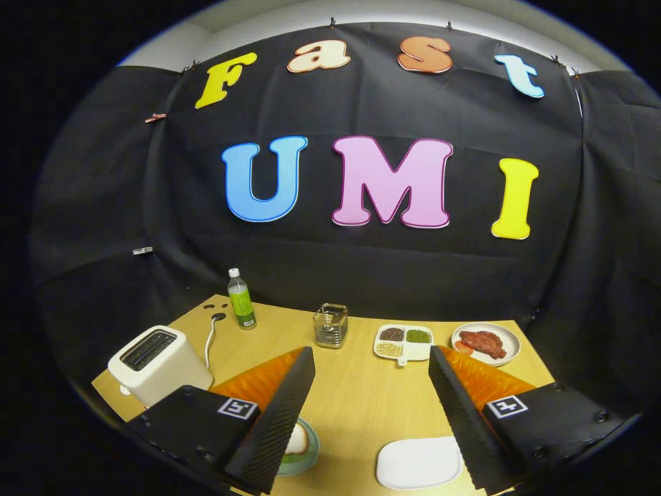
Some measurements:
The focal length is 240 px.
- the metal holder near column 330, row 325 depth from viewpoint: 576 mm
- the wooden table near column 363, row 399/the green-labelled bottle near column 241, row 298 farther from lens: The green-labelled bottle
- 3D dist the green-labelled bottle near column 241, row 298 to the wooden table near column 363, row 399: 460 mm
- camera proximity the spot at pixel column 422, row 134 vs the spot at pixel column 359, row 416: The spot at pixel column 359, row 416
